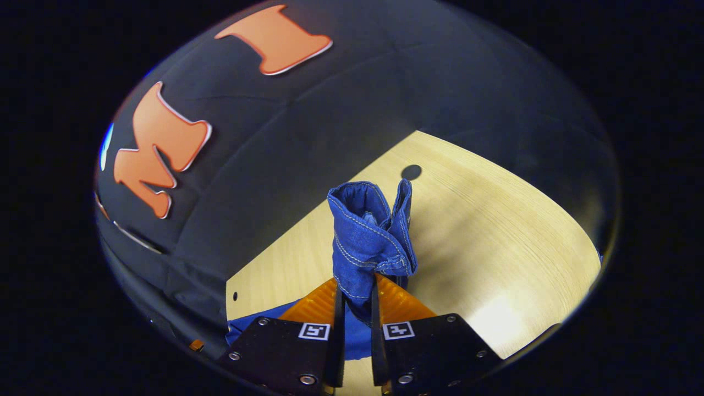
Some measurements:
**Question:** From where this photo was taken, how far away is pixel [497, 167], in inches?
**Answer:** The depth is 9.6 in.

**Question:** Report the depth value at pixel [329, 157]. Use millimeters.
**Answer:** It's 400 mm away.

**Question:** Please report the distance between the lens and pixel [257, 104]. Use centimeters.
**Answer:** Depth: 24.2 cm.

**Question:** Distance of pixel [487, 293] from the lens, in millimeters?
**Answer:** Close to 150 mm.

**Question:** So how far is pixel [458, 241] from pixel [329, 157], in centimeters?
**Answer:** It comes to 33.6 cm.

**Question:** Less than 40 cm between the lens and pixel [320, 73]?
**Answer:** Yes.

